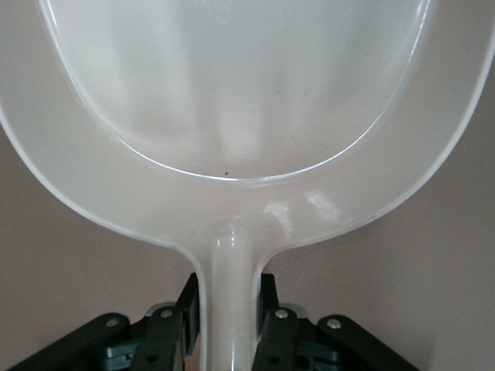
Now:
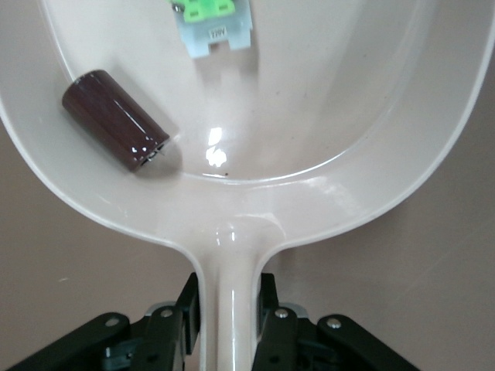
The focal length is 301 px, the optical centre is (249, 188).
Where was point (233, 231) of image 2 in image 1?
moved
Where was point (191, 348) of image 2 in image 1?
on the gripper
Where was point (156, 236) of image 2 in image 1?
moved
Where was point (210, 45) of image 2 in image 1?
out of view
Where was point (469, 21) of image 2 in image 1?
out of view
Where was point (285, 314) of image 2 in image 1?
on the gripper
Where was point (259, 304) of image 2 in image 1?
on the gripper
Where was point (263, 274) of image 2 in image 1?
on the gripper
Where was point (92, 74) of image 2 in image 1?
out of view
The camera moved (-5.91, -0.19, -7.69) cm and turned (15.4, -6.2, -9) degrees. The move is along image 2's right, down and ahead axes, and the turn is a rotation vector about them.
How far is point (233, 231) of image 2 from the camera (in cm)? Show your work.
Same point in image 1: it moved, so can't triangulate
Estimated depth ≈ 15.4 cm
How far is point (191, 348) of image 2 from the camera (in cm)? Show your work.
Same point in image 1: it moves with the camera, so can't triangulate
Estimated depth ≈ 13.1 cm
